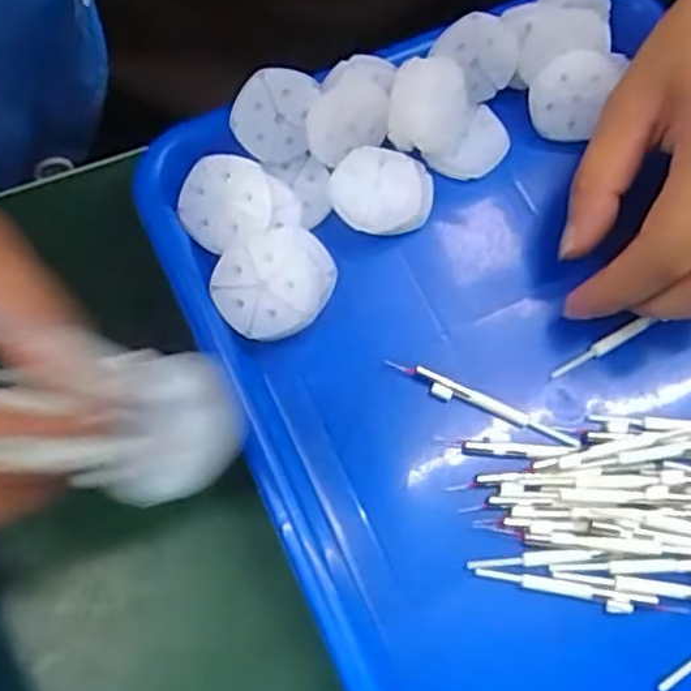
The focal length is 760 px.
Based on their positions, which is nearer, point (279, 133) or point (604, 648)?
point (604, 648)

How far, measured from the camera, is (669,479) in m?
0.288

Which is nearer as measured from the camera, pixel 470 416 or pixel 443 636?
pixel 443 636

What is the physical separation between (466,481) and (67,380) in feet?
0.523

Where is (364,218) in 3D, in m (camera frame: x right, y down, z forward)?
(0.008, -0.053, 0.313)

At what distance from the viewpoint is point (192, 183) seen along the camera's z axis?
0.998ft

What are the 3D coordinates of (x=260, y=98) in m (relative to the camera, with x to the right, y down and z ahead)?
(-0.034, -0.099, 0.301)

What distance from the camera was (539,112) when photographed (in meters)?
0.337

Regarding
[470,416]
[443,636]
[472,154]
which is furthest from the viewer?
[472,154]

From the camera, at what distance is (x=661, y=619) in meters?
0.280

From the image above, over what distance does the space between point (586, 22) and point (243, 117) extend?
0.153m

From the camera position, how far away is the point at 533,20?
0.327m

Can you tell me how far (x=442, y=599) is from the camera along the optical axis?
0.911ft

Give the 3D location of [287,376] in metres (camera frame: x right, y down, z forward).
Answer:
(-0.024, 0.012, 0.305)

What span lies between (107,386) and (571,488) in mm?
178

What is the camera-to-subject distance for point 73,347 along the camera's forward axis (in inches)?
7.92

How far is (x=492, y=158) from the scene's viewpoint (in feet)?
1.091

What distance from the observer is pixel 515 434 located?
0.298 meters

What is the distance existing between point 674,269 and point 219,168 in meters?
0.174

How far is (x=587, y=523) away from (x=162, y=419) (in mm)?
168

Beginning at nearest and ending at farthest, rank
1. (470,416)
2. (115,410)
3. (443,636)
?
(115,410) < (443,636) < (470,416)

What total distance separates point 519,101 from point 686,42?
0.079 metres

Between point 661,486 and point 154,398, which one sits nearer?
point 154,398
